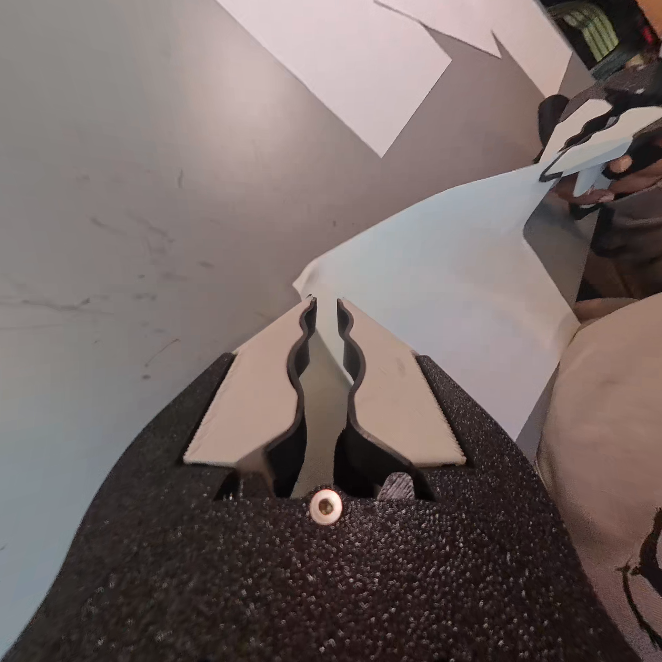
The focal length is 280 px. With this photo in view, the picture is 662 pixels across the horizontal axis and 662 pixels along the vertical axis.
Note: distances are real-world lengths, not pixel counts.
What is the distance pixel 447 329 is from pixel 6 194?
28.4cm

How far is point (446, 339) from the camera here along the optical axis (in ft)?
0.767

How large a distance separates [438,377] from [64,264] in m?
0.181

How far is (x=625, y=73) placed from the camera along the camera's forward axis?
0.260 m

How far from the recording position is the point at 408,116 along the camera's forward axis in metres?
0.279

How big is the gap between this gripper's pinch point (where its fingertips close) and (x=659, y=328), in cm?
29.3

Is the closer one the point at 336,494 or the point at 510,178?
the point at 336,494

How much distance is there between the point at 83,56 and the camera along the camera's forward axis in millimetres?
164

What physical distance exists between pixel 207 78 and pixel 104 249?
0.478ft

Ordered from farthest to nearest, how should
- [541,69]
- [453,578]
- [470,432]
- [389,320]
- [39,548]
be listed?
[541,69]
[389,320]
[39,548]
[470,432]
[453,578]

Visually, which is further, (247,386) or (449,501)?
(247,386)

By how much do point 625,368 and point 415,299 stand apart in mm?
185

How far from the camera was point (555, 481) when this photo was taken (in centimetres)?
22.3

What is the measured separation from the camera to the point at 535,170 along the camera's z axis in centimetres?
23.9

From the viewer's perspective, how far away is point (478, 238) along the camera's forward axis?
0.919 feet

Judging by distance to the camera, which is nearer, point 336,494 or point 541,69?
point 336,494

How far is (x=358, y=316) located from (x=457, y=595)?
9.0 centimetres

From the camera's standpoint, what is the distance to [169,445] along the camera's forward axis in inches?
2.63

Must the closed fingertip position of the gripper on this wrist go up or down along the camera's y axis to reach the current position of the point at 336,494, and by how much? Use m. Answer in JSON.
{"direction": "down", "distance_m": 0.047}

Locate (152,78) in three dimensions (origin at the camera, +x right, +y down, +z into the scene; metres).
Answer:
(-0.115, -0.162, 0.178)

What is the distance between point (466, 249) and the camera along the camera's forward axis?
10.61 inches

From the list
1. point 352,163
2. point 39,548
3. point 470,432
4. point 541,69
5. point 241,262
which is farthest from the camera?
point 541,69

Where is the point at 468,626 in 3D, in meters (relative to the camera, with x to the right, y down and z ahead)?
(0.019, 0.042, 0.039)

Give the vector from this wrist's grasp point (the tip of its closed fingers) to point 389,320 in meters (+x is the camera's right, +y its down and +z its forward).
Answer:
(0.045, 0.006, 0.061)

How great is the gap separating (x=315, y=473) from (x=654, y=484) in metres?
0.219

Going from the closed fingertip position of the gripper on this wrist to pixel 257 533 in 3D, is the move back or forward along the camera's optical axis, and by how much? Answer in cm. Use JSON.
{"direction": "back", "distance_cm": 10.4}

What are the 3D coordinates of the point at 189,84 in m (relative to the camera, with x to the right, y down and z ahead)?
(-0.096, -0.167, 0.188)
